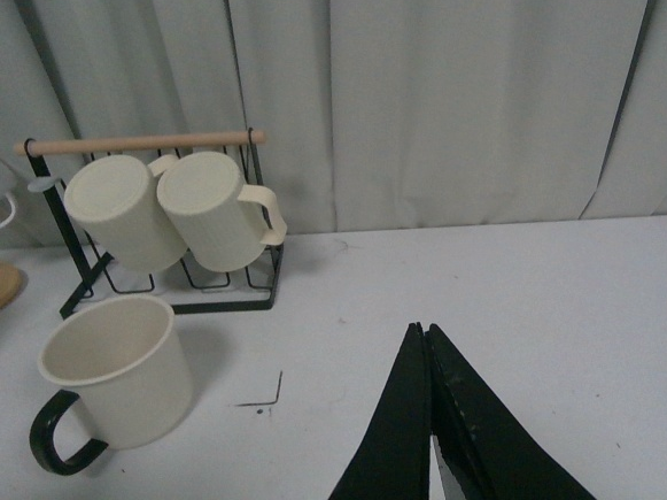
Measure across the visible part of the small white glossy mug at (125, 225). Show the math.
Real span ≈ 10.7 cm
Edges: (118, 156), (130, 268)
Span in pixels = √((130 - 118)² + (268 - 156)²) = 113 px
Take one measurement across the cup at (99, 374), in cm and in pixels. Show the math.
Real span ≈ 11.2 cm
Edges: (75, 315), (130, 447)
Span in pixels = √((130 - 75)² + (447 - 315)²) = 143 px
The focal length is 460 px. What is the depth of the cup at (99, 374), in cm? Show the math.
Distance from the camera = focal length · real span / span in pixels = 460 · 11.2 / 143 = 36.0 cm
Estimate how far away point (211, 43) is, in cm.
44.4
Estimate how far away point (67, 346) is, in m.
0.348
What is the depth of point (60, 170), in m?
0.497
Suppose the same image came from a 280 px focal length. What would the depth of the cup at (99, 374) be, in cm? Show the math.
Distance from the camera = focal length · real span / span in pixels = 280 · 11.2 / 143 = 21.9 cm
